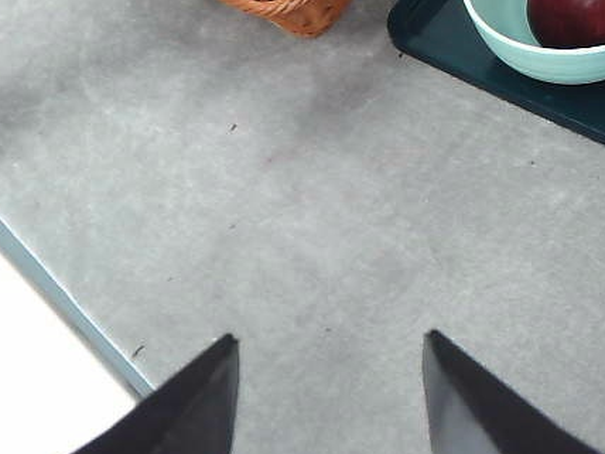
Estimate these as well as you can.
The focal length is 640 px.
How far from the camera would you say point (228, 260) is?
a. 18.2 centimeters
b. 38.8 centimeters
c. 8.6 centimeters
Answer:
b.
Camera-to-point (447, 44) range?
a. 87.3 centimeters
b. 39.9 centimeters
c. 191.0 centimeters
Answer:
b.
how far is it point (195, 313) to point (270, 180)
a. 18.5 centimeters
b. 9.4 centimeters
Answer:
b.
